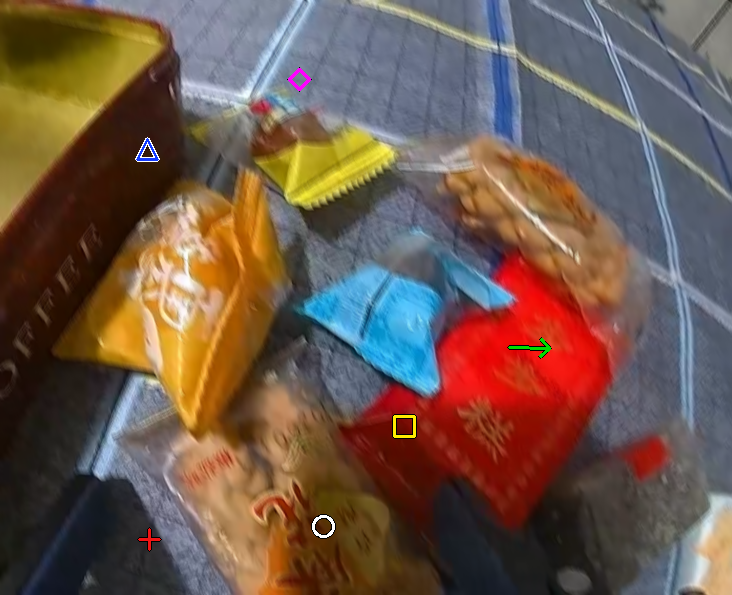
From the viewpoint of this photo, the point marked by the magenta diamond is 7 inches away.
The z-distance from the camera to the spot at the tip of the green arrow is 6 inches.
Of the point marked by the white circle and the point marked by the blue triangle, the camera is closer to the point marked by the white circle.
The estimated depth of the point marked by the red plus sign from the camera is 4 inches.
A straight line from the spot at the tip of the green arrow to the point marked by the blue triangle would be 5 inches long.
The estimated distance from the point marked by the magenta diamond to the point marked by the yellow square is 6 inches.
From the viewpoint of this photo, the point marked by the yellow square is 5 inches away.
